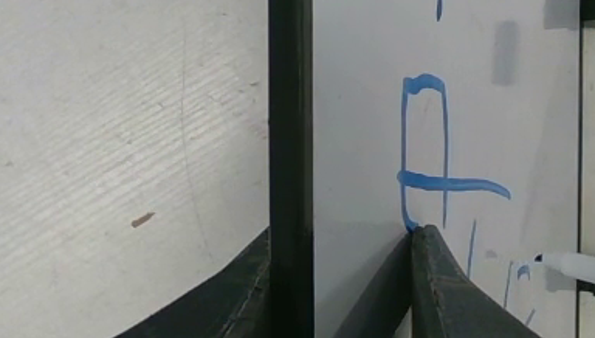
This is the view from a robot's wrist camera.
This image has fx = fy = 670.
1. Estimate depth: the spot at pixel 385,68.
131 mm
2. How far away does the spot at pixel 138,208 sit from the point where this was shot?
356 mm
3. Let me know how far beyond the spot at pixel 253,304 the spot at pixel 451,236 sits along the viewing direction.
73 mm
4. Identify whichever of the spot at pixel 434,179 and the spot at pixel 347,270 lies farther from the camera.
the spot at pixel 434,179
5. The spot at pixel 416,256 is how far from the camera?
117 mm
